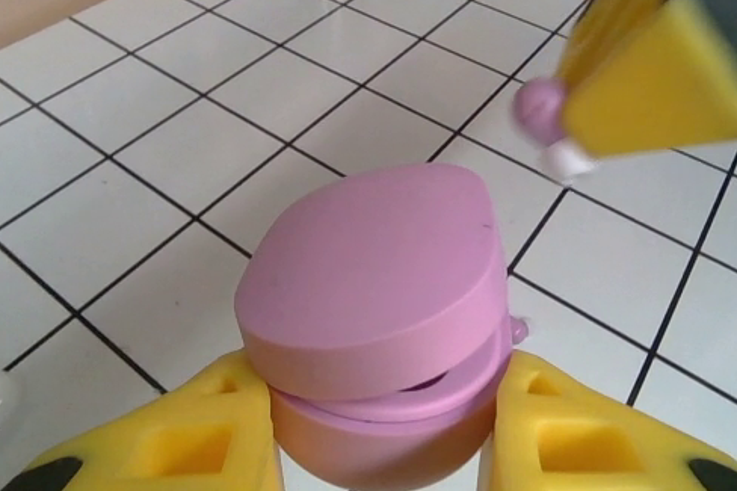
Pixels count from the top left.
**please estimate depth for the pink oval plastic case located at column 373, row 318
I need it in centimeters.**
7.3 centimeters

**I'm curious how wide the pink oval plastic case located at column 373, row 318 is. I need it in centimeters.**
3.5 centimeters

